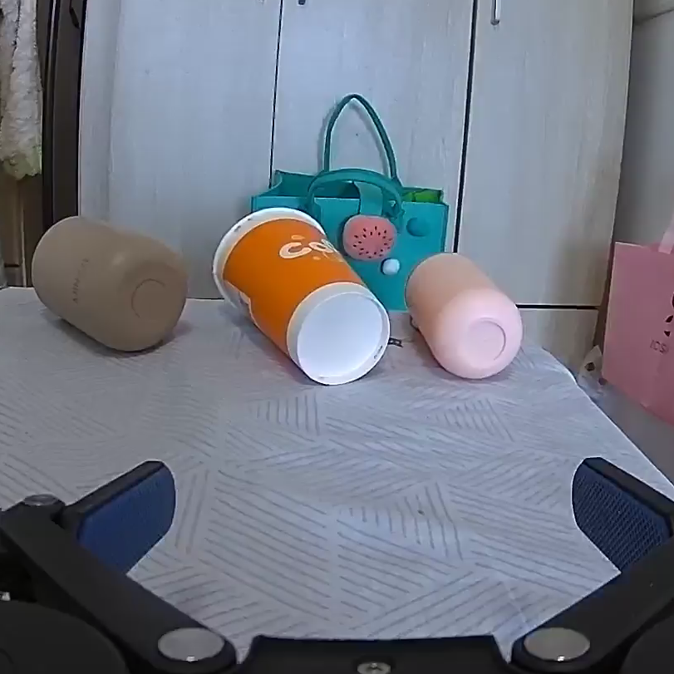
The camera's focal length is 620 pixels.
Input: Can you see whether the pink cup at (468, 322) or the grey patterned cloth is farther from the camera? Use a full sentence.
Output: Comparing how far the pink cup at (468, 322) and the grey patterned cloth are from the camera, the farther is the pink cup.
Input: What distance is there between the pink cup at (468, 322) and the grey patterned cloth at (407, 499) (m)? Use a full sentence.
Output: The actual distance between the pink cup at (468, 322) and the grey patterned cloth at (407, 499) is close to 0.142 metres.
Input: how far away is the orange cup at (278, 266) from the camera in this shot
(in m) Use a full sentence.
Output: The orange cup at (278, 266) is at a depth of 0.375 metres.
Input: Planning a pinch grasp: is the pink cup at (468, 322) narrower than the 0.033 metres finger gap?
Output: No
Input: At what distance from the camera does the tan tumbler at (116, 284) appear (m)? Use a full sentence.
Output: In camera coordinates, the tan tumbler at (116, 284) has a depth of 0.343 metres.
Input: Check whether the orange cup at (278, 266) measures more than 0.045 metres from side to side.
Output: Yes
